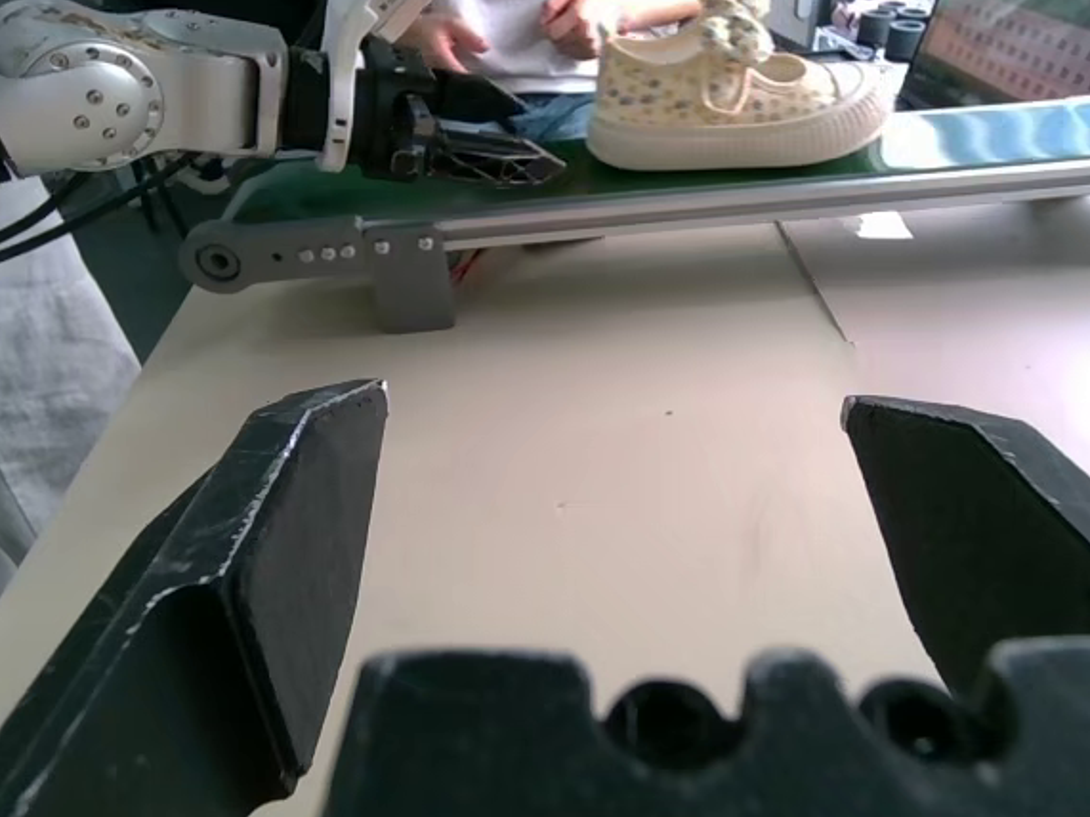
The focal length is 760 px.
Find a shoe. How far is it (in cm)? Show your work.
Position in the image: (703, 96)
Edges: (602, 72), (884, 72)
Span in pixels = 884 - 602 = 282 px
Physical span ~ 14.5 cm
Distance = focal length * physical span / span in pixels = 760 * 14.5 / 282 = 39.1 cm
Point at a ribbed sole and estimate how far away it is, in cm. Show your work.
Position in the image: (831, 134)
Edges: (593, 154), (889, 118)
Span in pixels = sqrt((889 - 593)**2 + (154 - 118)**2) = 298 px
Physical span ~ 15.2 cm
Distance = focal length * physical span / span in pixels = 760 * 15.2 / 298 = 38.8 cm
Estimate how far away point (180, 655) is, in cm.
5.7
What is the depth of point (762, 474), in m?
0.314
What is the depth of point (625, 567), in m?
0.281
